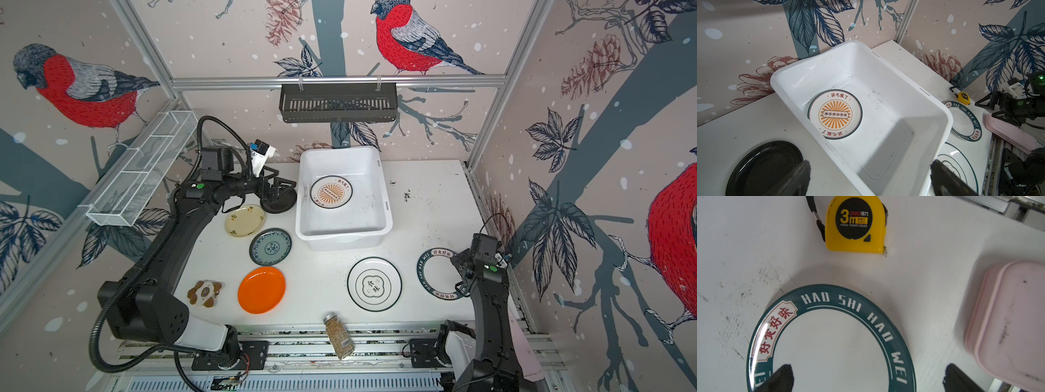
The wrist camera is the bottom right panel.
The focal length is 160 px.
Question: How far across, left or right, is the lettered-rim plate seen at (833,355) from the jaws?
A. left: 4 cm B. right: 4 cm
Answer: A. left: 4 cm

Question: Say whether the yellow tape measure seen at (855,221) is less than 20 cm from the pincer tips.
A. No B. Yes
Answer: B. Yes

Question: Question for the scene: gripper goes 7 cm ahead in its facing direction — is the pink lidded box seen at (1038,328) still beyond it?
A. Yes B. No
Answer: B. No

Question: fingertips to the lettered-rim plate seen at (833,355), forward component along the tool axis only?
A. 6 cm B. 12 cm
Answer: A. 6 cm

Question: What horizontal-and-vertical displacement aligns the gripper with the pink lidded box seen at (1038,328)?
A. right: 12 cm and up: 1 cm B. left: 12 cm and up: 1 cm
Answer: A. right: 12 cm and up: 1 cm

